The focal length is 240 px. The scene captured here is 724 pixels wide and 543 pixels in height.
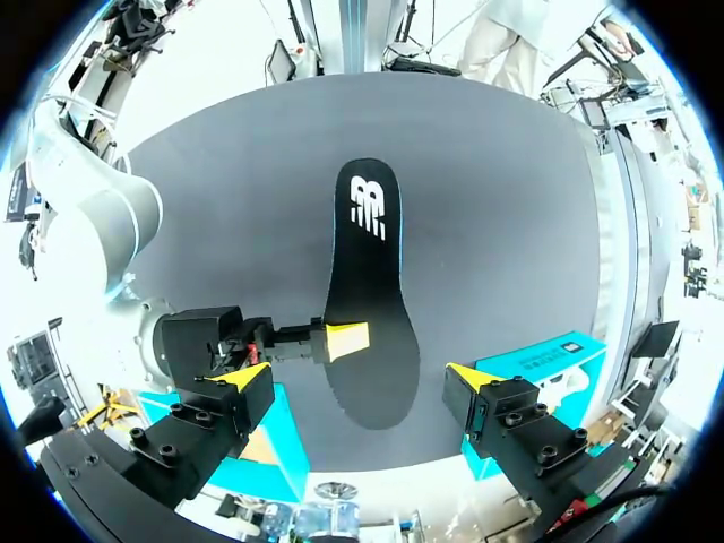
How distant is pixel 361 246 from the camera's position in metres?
0.169

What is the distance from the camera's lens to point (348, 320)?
0.170 meters

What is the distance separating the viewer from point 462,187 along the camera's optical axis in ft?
1.367

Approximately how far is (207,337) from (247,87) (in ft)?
5.363

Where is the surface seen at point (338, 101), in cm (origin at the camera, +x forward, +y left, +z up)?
(38.9, 4.3, 35.8)

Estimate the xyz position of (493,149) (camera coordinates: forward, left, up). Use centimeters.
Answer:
(40.6, -29.0, 27.7)

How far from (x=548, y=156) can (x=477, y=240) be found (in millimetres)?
338

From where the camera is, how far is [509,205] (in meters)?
0.422

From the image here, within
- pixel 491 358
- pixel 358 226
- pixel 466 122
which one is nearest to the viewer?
pixel 358 226

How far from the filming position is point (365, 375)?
0.579 ft

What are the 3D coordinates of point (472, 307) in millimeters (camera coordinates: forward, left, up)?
(447, -228, -61)

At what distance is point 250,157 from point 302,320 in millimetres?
344

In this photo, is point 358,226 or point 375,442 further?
point 375,442

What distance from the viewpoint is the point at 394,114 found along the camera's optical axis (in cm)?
39.5

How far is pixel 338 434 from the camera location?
48.2cm

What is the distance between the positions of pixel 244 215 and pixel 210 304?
20.4 cm

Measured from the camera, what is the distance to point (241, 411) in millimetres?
71

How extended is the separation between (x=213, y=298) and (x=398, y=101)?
0.565m

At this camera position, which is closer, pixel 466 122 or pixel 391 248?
pixel 391 248

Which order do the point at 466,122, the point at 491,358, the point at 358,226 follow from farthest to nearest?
the point at 491,358
the point at 466,122
the point at 358,226

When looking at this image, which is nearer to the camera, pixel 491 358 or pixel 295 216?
pixel 295 216

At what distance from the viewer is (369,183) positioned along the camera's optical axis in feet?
0.562

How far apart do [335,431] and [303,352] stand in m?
0.459
